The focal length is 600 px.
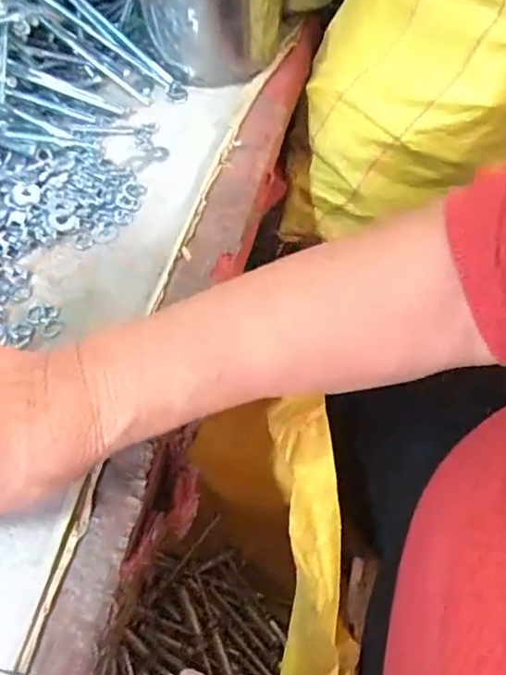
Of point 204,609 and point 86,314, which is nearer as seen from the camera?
point 86,314

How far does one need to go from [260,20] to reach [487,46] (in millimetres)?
182

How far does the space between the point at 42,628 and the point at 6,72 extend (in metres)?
0.40

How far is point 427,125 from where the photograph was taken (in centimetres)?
50.0

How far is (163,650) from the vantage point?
584 mm

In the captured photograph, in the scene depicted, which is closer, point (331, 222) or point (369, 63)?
point (369, 63)

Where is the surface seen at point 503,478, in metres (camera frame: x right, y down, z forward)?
(0.119, 0.066, 0.284)

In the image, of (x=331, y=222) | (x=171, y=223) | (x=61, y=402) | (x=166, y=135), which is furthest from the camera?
(x=331, y=222)

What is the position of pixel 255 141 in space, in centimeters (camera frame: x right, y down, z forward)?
(0.2, -16.0, 47.6)

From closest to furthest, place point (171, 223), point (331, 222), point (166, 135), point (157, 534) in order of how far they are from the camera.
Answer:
point (157, 534)
point (171, 223)
point (166, 135)
point (331, 222)

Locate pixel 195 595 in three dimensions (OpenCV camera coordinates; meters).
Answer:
(-0.056, 0.253, 0.607)

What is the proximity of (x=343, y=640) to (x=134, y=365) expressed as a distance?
18.6 cm

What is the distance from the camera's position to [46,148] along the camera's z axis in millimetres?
445

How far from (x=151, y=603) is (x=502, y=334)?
459 millimetres

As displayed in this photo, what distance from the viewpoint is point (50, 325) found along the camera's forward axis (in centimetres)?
37.1

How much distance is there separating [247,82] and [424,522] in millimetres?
379

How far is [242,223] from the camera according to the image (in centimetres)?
43.2

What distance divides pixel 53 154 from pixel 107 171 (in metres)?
0.05

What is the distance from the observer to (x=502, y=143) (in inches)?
20.07

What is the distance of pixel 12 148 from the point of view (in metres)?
0.44

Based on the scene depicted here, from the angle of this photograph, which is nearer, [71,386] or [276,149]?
[71,386]

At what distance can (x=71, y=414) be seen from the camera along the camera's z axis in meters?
0.27

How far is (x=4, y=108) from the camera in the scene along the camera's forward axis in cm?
44.1
